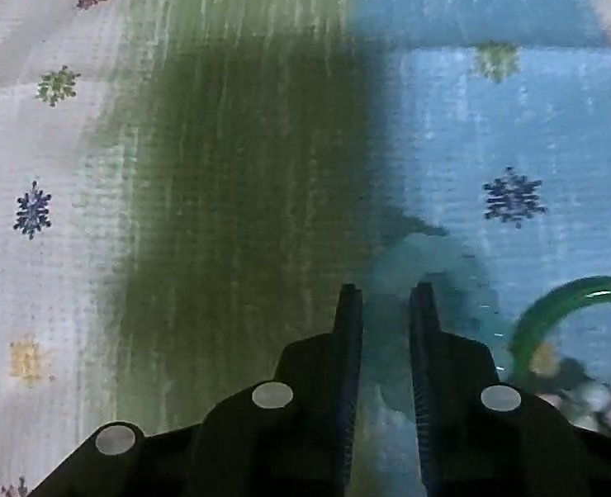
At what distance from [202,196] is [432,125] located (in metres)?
0.089

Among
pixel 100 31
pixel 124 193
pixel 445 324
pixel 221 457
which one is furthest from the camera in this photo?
pixel 100 31

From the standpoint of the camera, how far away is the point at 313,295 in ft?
0.556

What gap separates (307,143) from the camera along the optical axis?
185 mm

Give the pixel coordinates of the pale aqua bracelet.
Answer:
(433, 270)

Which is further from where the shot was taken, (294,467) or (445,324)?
(445,324)

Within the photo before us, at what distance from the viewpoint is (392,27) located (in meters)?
0.196

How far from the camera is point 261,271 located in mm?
173

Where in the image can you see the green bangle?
[608,295]

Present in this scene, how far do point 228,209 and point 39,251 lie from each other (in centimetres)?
8.0

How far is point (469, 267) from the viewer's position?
0.167m

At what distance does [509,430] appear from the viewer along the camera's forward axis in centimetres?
7.0

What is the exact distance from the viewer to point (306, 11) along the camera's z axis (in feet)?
0.665

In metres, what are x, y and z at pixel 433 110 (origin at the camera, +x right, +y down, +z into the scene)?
(0.048, -0.052, 0.183)

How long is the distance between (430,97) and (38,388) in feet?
0.615

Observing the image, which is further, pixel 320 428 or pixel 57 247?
pixel 57 247

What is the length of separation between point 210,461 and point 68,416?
4.92 inches

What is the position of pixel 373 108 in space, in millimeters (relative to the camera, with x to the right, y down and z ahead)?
(25, -53, 186)

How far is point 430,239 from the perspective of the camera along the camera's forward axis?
0.171 m
